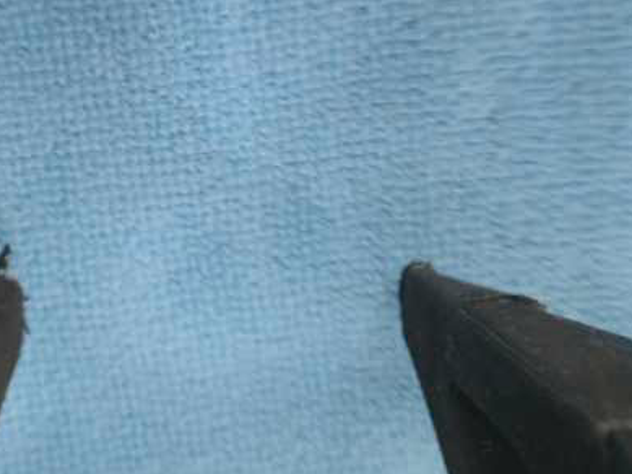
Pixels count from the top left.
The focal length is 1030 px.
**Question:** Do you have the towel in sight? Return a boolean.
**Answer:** true

